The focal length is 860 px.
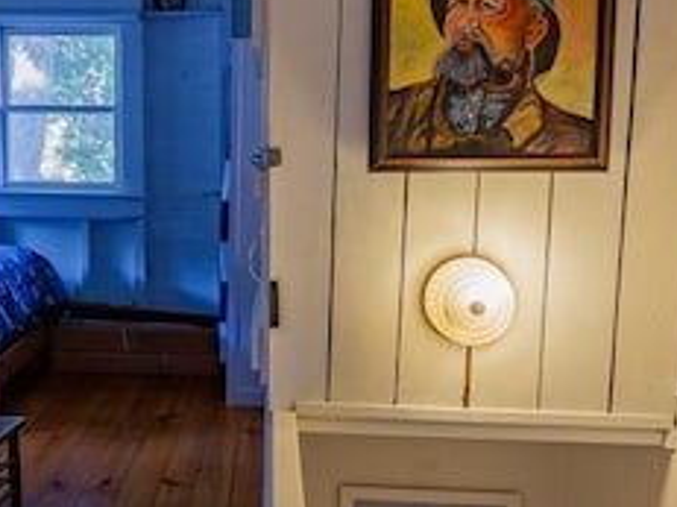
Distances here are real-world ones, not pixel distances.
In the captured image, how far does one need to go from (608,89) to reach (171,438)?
8.48ft

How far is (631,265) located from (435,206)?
17.2 inches

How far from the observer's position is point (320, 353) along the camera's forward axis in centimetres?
198

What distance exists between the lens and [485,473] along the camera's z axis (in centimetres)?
255

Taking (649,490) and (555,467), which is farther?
(555,467)

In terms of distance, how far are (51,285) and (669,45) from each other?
3.91 metres

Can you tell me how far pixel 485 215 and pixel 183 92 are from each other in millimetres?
3604

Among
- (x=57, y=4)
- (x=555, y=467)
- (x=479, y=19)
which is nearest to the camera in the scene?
(x=479, y=19)

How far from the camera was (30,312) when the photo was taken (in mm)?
4519

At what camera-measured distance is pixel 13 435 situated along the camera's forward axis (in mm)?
2529

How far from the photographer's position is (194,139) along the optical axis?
5.23m

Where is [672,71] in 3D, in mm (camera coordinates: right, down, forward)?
(667, -371, 1909)

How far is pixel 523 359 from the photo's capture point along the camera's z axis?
6.54 ft

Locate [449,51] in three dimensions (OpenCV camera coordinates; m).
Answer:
(0.22, -0.42, 1.88)

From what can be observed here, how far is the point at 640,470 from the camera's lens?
2.17 metres

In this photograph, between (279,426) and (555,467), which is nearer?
(279,426)

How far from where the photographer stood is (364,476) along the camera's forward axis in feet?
8.19

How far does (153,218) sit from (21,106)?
42.9 inches

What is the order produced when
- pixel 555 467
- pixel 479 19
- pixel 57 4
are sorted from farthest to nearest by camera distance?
pixel 57 4 > pixel 555 467 > pixel 479 19

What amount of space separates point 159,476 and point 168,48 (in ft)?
9.29

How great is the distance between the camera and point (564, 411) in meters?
2.01

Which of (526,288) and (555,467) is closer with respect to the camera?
(526,288)

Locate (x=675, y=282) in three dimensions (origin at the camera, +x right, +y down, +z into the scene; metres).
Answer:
(0.70, 0.07, 1.99)
